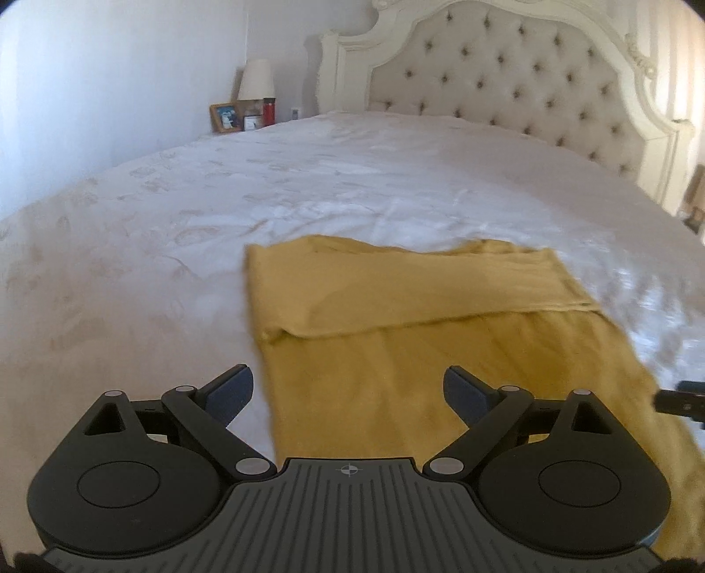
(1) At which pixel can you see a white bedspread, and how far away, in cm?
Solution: (x=154, y=243), 35.3 centimeters
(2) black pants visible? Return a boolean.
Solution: False
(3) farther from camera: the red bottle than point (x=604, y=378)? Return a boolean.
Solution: True
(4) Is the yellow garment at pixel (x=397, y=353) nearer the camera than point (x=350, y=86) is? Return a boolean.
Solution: True
